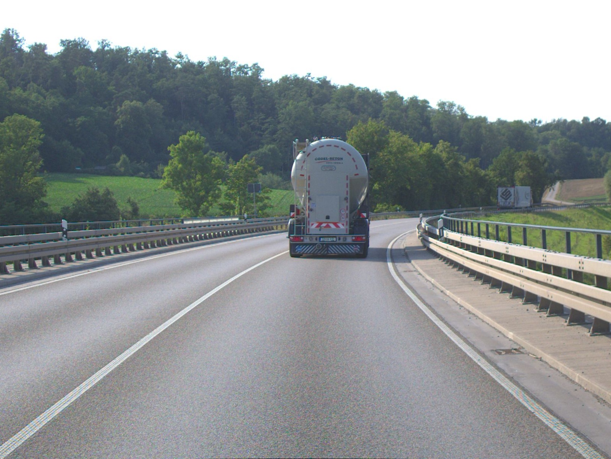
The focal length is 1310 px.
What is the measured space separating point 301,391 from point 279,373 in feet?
3.94

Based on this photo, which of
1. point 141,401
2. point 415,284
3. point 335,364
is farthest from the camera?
point 415,284

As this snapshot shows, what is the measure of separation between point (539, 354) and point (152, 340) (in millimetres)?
3965

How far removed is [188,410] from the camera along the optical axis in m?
9.11

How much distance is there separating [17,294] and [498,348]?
912 cm

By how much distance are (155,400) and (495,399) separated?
97.8 inches

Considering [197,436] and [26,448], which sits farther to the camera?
[197,436]

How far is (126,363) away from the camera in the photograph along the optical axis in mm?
11544

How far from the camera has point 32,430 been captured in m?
8.14

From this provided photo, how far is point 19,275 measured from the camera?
25.0m

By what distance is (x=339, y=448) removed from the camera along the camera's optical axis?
7611 mm

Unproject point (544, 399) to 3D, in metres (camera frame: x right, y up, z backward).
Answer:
(1.75, -1.24, -9.59)

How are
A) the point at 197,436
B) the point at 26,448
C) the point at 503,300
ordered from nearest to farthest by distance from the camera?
the point at 26,448 → the point at 197,436 → the point at 503,300

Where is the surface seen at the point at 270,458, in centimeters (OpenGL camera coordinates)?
(-20, -128, -739)

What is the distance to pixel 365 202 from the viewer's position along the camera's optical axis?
4208 centimetres

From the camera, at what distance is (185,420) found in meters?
8.57

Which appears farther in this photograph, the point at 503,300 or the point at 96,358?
the point at 503,300

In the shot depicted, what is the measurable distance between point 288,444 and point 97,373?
11.6ft

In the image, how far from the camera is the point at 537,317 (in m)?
15.3

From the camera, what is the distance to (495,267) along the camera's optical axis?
2457 cm

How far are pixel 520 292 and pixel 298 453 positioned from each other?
39.5ft

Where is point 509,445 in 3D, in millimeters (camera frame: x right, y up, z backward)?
(1217, -1276, -7826)
